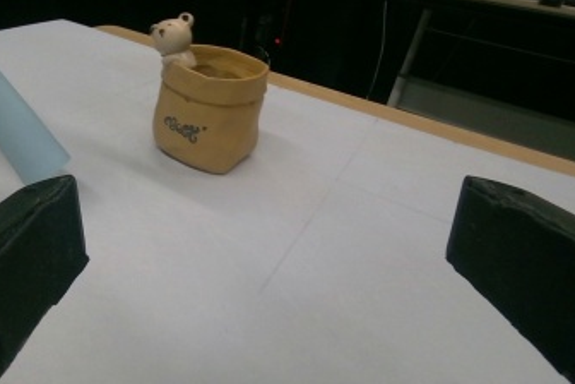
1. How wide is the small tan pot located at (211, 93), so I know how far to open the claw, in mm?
Around 75 mm, I'd say.
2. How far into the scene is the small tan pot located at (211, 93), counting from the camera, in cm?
25.0 cm or so.
